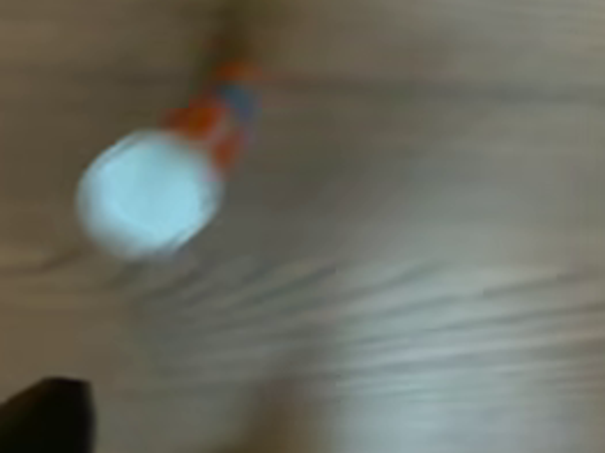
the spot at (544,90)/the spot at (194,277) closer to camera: The spot at (544,90)
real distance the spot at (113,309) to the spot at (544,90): 24 centimetres
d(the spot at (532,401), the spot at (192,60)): 24 centimetres
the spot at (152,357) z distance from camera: 41 centimetres
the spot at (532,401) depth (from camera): 39 centimetres
